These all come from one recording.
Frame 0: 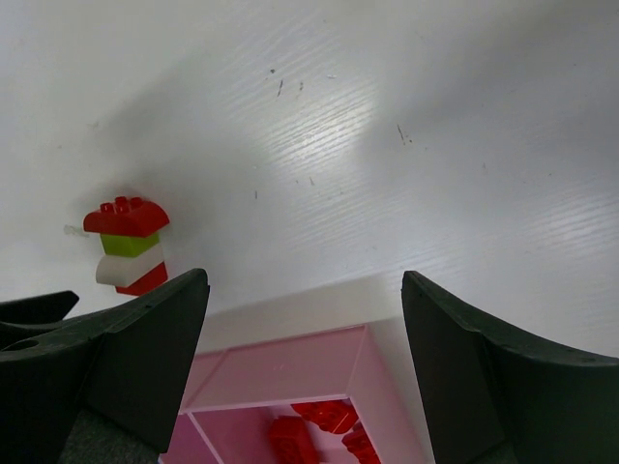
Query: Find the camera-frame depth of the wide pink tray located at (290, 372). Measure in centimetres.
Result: Roughly 29 cm
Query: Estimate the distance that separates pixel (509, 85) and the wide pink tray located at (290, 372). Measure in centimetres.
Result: Roughly 24 cm
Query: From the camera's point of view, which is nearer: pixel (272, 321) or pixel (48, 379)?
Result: Pixel (48, 379)
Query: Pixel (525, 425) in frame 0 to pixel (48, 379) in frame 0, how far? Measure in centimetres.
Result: Roughly 8 cm
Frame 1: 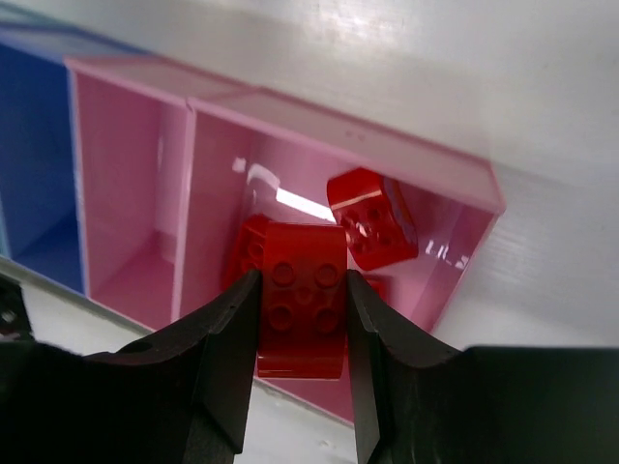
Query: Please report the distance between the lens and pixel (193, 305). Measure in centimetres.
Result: Roughly 26 cm
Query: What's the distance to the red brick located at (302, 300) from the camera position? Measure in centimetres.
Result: Roughly 14 cm
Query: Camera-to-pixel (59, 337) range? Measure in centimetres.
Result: Roughly 44 cm
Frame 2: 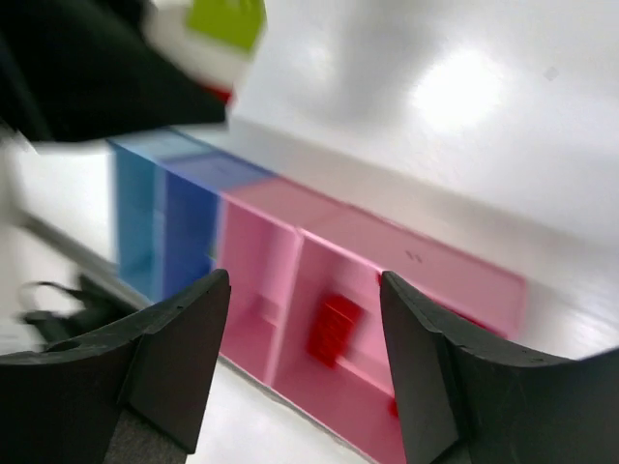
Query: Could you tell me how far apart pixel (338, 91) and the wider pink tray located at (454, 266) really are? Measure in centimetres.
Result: Roughly 16 cm
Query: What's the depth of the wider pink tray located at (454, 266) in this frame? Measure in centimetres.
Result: Roughly 27 cm
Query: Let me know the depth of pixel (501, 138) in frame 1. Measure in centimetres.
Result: Roughly 21 cm
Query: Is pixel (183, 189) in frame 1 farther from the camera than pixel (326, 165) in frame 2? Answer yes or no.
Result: No
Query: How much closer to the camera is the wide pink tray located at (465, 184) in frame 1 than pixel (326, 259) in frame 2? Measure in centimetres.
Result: 16 cm
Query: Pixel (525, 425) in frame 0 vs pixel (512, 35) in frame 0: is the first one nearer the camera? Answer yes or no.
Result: Yes
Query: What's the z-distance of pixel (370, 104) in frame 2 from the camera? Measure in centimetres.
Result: Roughly 29 cm
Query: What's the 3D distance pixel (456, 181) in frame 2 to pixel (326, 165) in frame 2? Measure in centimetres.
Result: Roughly 11 cm
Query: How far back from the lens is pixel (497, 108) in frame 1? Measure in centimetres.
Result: Roughly 20 cm
